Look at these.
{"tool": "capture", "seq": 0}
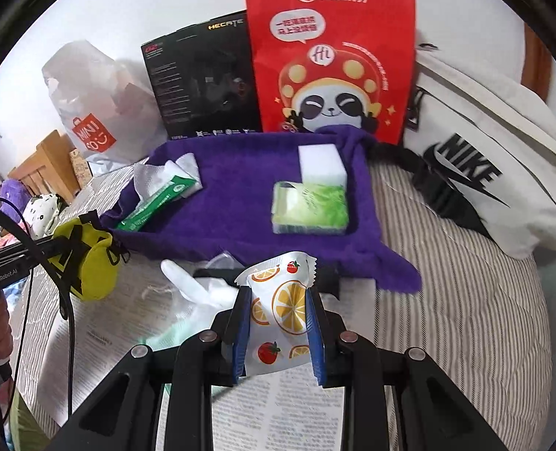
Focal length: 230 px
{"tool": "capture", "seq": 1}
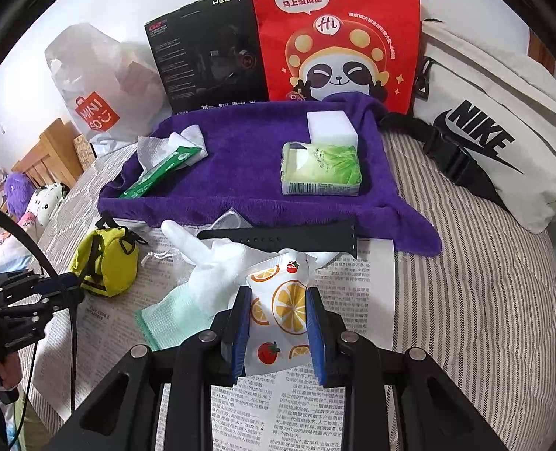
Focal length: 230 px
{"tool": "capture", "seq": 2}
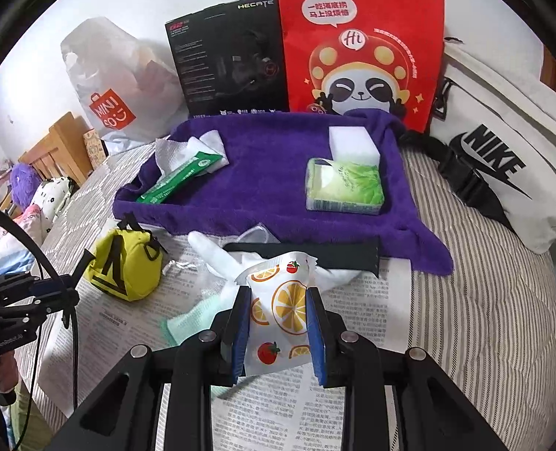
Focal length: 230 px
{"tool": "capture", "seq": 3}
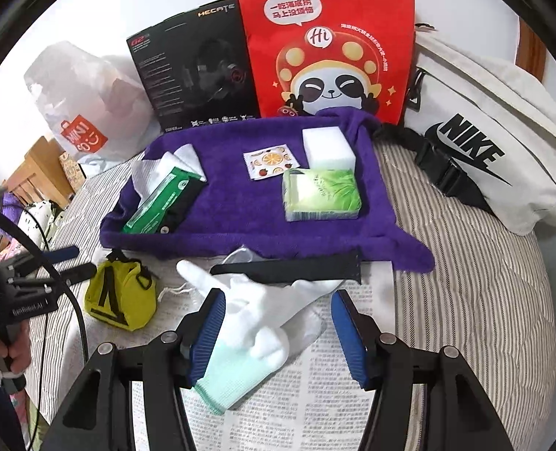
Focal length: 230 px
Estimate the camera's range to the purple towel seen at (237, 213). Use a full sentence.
The purple towel seen at (237, 213) sits 25.0 centimeters from the camera.
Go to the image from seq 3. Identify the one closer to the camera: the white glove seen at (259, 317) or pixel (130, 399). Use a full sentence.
Out of the white glove seen at (259, 317) and pixel (130, 399), closest to the camera is pixel (130, 399).
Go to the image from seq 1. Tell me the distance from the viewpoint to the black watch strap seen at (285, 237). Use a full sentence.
The distance between the lens and the black watch strap seen at (285, 237) is 17.4 centimeters.
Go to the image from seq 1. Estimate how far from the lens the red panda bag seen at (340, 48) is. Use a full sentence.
The red panda bag seen at (340, 48) appears at a camera distance of 23.2 centimeters.
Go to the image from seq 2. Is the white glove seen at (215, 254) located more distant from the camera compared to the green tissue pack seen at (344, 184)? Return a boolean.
false
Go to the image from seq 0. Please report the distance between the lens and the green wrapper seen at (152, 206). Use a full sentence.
The z-distance from the camera to the green wrapper seen at (152, 206) is 26.9 centimeters.
